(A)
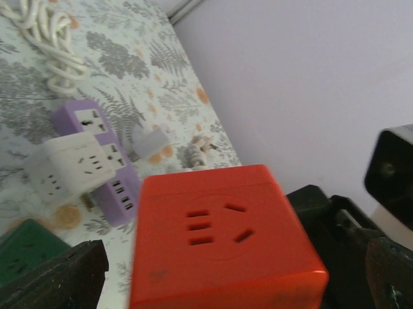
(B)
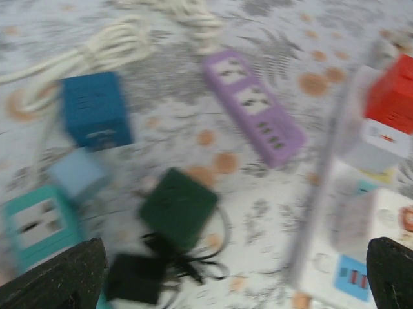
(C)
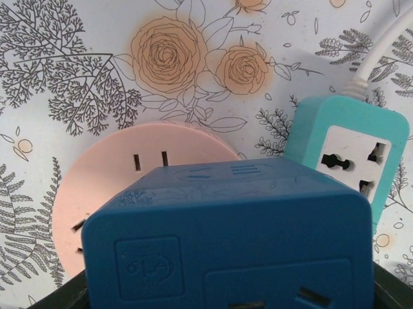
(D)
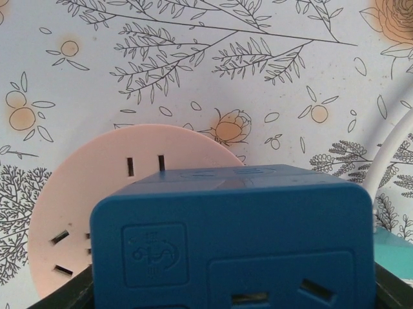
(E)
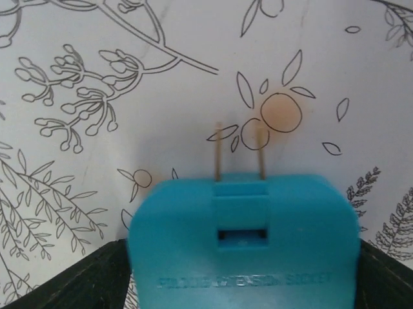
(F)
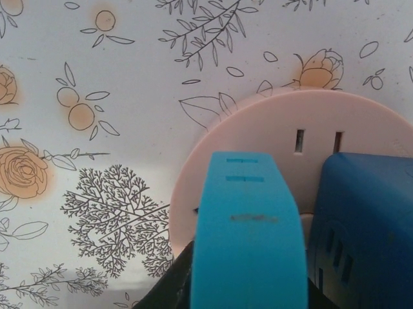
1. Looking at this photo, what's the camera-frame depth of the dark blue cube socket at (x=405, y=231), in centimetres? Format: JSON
{"value_cm": 5.7}
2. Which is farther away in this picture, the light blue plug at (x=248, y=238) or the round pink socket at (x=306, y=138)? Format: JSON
{"value": "round pink socket"}
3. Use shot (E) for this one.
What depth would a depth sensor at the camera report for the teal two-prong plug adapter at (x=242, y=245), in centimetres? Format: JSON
{"value_cm": 7.7}
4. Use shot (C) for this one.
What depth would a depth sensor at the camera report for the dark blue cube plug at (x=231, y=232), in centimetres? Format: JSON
{"value_cm": 5.5}
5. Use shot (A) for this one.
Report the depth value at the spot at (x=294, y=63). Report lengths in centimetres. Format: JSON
{"value_cm": 66.6}
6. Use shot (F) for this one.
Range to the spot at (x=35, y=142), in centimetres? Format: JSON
{"value_cm": 13.4}
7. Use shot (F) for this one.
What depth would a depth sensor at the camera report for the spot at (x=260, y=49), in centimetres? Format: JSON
{"value_cm": 11.2}
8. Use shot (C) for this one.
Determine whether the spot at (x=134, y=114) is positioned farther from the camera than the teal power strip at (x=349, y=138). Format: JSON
{"value": true}
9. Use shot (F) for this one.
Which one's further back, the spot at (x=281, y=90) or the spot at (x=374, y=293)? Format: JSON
{"value": "spot at (x=281, y=90)"}
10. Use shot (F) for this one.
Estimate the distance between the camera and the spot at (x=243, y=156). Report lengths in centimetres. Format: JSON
{"value_cm": 9.4}
